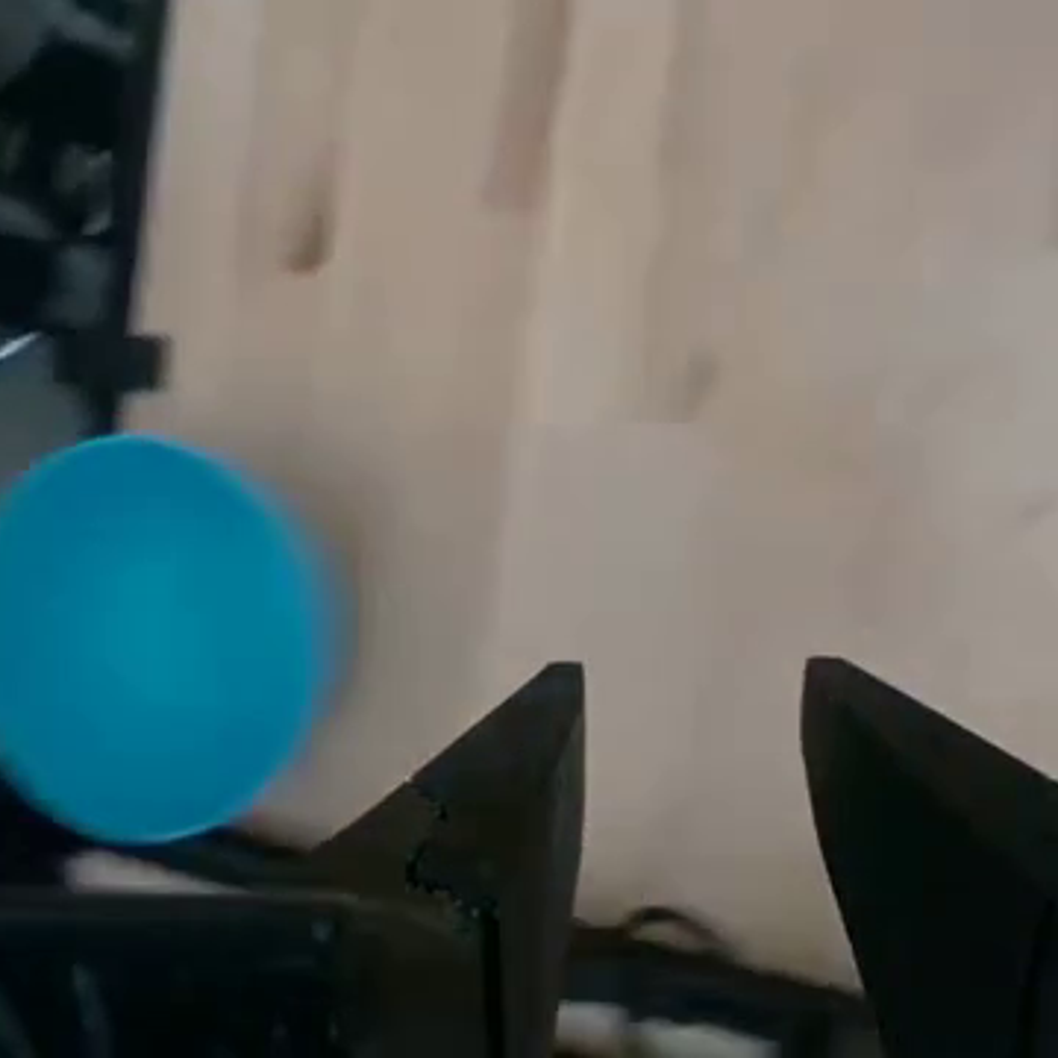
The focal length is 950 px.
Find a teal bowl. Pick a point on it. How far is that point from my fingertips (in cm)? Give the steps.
Where the fingertips would meet: at (690, 696), depth ≈ 10.9 cm
Teal bowl: at (154, 606), depth ≈ 39.1 cm
Forward = object depth - fingertip depth = 39.1 - 10.9 = 28.2 cm
Right of the fingertips ≈ -19.4 cm
Down from the fingertips ≈ 1.1 cm
Straight-line distance = √(forward² + right² + down²) = √(28.2² + (-19.4)² + 1.1²) = 34.2 cm
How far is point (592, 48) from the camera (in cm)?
37.5
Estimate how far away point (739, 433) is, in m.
0.367
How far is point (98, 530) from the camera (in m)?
0.374
